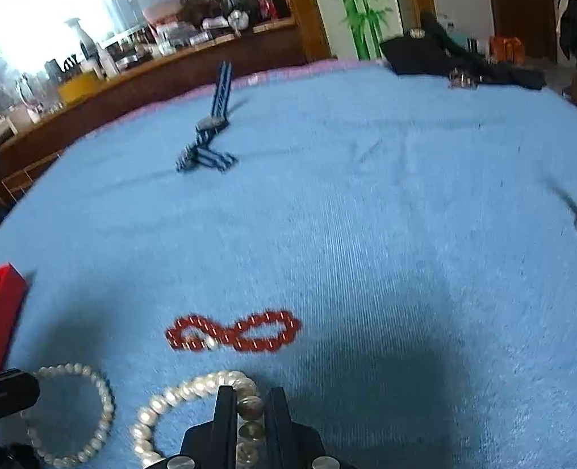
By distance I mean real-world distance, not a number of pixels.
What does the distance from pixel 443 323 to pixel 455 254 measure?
0.051m

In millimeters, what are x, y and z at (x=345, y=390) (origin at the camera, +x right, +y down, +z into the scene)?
(27, 68, 143)

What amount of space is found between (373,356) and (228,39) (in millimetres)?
715

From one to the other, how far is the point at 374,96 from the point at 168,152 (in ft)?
0.874

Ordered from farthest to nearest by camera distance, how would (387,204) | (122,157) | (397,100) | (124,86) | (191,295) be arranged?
1. (124,86)
2. (122,157)
3. (397,100)
4. (387,204)
5. (191,295)

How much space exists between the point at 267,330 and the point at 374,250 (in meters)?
0.080

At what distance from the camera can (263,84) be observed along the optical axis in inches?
21.80

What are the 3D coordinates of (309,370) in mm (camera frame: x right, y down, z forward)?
(11, 63, 154)

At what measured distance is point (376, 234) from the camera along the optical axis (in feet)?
0.713

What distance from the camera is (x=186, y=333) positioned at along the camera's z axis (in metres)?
0.186

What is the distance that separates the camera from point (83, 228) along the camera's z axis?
32.3 cm

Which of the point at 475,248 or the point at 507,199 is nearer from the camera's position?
the point at 475,248

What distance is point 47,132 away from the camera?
2.541 ft

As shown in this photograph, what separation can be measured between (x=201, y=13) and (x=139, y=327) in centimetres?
75.7

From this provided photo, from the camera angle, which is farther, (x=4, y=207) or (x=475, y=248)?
(x=4, y=207)

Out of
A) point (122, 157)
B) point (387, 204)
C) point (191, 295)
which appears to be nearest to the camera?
point (191, 295)

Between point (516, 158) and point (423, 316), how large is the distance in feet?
0.663

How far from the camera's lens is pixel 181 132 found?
45.8cm

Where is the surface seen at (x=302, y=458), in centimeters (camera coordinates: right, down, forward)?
(0.5, 5.4, 7.3)

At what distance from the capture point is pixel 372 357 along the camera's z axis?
153 millimetres

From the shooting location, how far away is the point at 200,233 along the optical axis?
259 mm

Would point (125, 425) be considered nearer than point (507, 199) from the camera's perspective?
Yes

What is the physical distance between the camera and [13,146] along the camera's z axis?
0.812 metres
